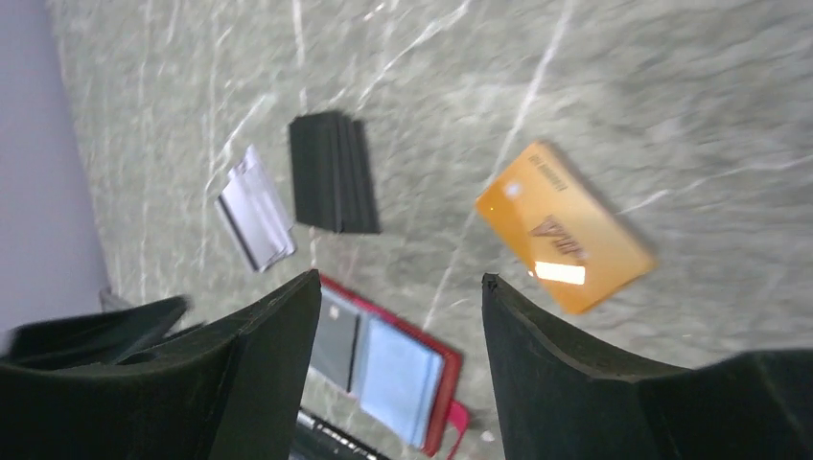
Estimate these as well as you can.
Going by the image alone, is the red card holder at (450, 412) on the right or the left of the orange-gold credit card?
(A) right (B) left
B
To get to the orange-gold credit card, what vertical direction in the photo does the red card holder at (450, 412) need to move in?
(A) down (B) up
B
